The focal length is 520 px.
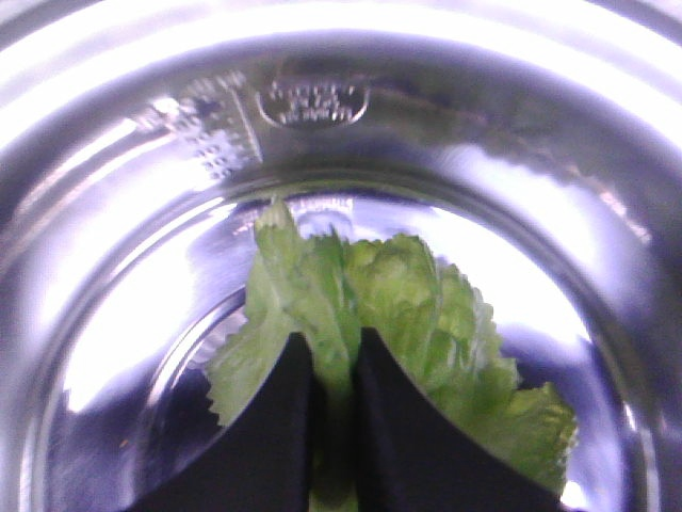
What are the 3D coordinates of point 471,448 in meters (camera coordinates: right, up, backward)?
(0.019, -0.029, -0.072)

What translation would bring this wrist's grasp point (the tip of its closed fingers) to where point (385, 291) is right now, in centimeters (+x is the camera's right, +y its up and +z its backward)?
(1.5, 1.5, -1.9)

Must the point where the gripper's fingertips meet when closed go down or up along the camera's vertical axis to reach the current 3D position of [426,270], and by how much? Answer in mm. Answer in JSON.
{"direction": "up", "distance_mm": 20}

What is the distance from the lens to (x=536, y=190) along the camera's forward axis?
0.142m

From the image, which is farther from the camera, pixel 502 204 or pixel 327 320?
pixel 502 204

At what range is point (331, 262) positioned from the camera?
116 mm

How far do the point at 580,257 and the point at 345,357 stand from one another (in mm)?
81

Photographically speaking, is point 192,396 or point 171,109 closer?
point 171,109

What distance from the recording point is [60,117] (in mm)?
120

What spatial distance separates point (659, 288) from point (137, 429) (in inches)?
5.68

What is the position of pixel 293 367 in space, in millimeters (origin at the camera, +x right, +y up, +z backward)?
(-7, -25, -98)

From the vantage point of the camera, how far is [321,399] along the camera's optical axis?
98 mm

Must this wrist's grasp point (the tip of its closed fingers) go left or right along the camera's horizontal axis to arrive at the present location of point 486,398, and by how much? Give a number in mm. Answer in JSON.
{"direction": "right", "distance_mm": 42}

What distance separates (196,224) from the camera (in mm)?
163

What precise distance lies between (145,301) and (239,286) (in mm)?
28

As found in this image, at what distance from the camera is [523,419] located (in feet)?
0.473

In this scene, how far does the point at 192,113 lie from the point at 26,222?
0.169ft

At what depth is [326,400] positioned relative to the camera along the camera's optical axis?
100mm

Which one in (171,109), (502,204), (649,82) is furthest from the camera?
(502,204)

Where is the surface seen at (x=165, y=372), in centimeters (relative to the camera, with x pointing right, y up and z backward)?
(-4.7, -4.0, -15.3)

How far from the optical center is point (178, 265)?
0.527 feet

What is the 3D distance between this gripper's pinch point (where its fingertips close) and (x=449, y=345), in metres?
0.037

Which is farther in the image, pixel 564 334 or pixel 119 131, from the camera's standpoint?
pixel 564 334

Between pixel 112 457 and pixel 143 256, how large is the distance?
0.058 metres

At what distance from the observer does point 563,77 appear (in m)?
0.110

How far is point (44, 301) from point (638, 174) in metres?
0.154

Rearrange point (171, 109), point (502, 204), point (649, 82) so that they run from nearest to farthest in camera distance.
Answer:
1. point (649, 82)
2. point (171, 109)
3. point (502, 204)
